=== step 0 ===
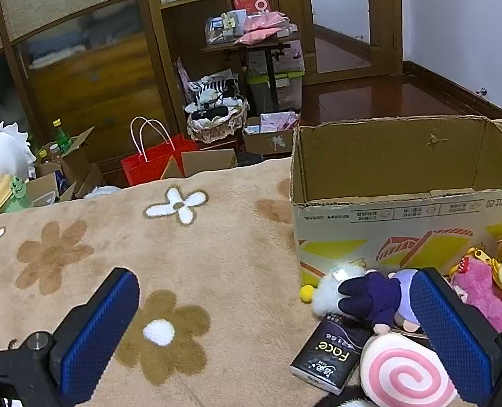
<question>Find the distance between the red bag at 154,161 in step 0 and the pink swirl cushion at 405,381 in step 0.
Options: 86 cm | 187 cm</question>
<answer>86 cm</answer>
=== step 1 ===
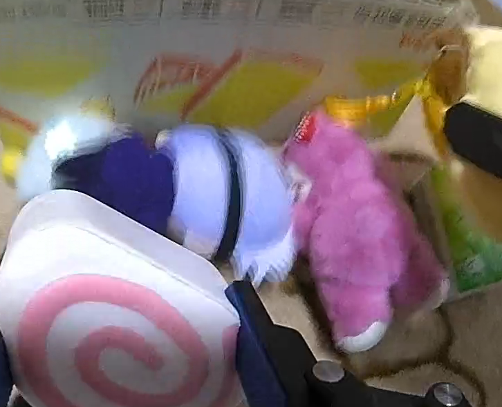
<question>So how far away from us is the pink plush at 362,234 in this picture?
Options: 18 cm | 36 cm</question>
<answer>18 cm</answer>
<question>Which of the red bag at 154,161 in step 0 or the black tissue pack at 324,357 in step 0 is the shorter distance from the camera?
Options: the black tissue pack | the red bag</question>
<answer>the black tissue pack</answer>
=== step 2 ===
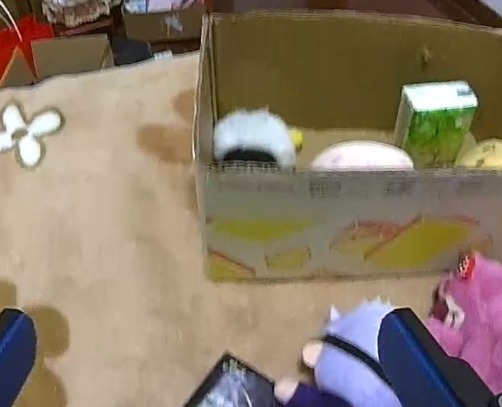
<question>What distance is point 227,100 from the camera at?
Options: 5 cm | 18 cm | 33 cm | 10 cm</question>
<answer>33 cm</answer>
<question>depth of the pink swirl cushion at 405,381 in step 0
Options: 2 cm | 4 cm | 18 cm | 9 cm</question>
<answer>18 cm</answer>
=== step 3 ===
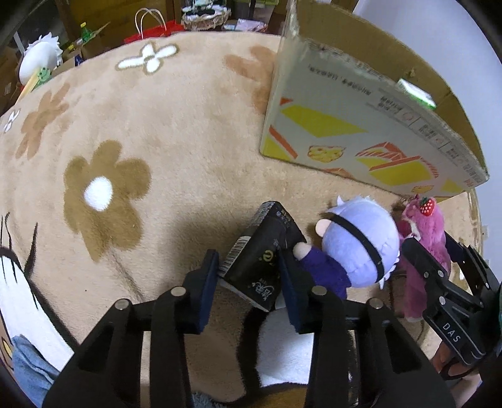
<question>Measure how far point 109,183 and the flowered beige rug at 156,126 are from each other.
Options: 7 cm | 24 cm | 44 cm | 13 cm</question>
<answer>7 cm</answer>
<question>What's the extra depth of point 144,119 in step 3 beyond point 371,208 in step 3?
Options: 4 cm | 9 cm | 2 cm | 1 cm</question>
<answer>4 cm</answer>
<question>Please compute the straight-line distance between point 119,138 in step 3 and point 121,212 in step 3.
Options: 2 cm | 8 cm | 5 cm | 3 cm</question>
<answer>8 cm</answer>
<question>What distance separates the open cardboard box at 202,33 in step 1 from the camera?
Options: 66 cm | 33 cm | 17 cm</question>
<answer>17 cm</answer>
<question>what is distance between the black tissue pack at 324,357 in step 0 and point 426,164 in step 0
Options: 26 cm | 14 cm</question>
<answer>26 cm</answer>
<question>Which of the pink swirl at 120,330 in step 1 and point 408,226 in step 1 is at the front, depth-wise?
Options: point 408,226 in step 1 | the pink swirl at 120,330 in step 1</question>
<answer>the pink swirl at 120,330 in step 1</answer>
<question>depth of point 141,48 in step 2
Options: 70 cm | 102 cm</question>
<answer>102 cm</answer>
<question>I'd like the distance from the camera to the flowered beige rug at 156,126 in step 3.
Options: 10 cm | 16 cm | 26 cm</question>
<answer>16 cm</answer>
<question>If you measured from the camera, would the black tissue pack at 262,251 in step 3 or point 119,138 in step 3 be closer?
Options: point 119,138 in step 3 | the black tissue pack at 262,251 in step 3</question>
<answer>the black tissue pack at 262,251 in step 3</answer>
